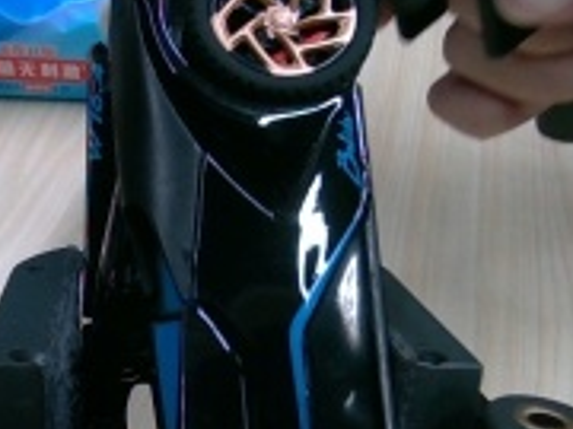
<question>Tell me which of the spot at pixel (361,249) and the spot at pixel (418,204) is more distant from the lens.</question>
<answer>spot at pixel (418,204)</answer>
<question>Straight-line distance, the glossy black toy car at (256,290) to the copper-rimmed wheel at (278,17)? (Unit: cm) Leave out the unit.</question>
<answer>3.0</answer>
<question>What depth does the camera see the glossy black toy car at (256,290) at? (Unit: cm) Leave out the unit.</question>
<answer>7.4</answer>
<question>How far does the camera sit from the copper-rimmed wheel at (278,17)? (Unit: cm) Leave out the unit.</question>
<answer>7.8</answer>
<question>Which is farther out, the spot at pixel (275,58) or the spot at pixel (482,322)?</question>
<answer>spot at pixel (482,322)</answer>
